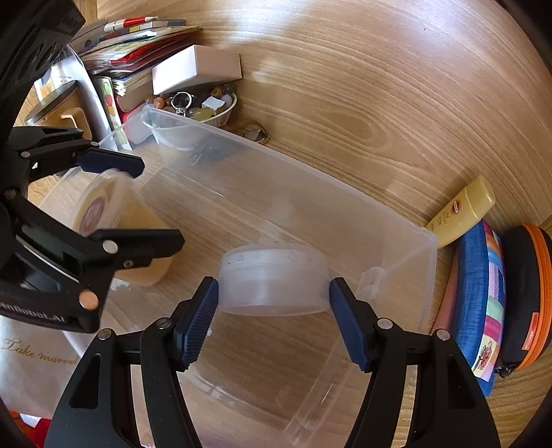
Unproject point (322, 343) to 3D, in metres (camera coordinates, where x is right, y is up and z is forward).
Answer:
(0.038, -0.087, 0.142)

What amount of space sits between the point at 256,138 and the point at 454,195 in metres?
0.25

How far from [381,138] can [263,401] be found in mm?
259

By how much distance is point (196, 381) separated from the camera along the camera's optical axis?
0.12m

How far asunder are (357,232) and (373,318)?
77 millimetres

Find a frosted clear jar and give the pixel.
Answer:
(273,276)

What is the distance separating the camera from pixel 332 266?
17.2 cm

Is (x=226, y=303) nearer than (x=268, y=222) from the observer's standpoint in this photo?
Yes

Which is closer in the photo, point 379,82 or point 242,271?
point 242,271

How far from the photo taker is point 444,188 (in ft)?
0.59

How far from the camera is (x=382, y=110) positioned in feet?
0.54

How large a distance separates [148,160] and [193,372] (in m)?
0.23

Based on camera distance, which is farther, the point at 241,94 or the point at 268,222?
the point at 241,94

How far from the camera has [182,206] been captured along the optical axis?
0.614 feet

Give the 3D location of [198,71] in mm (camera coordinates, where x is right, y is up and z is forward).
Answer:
(-65, 139, 141)

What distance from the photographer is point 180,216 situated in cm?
18.2

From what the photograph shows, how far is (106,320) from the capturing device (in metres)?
0.12

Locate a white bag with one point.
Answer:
[31, 362]

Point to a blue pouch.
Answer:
[483, 293]

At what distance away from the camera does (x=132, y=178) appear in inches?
5.52
